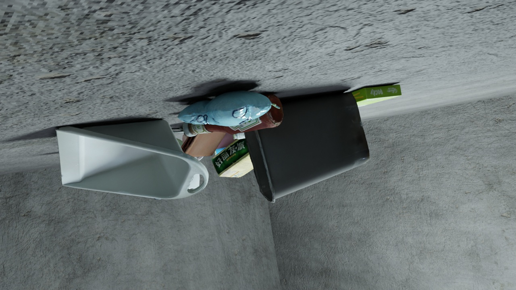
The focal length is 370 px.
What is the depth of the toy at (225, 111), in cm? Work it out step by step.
Endpoints: (183, 121), (266, 96)
True size ≈ 13.0 cm
Apparent size = √((266 - 183)² + (121 - 96)²) = 87 px
Distance from the camera = focal length · true size / apparent size = 370 · 13.0 / 87 = 55.3 cm
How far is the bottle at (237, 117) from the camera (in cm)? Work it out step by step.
Endpoints: (182, 121), (281, 104)
True size ≈ 18.3 cm
Apparent size = √((281 - 182)² + (121 - 104)²) = 100 px
Distance from the camera = focal length · true size / apparent size = 370 · 18.3 / 100 = 67.7 cm
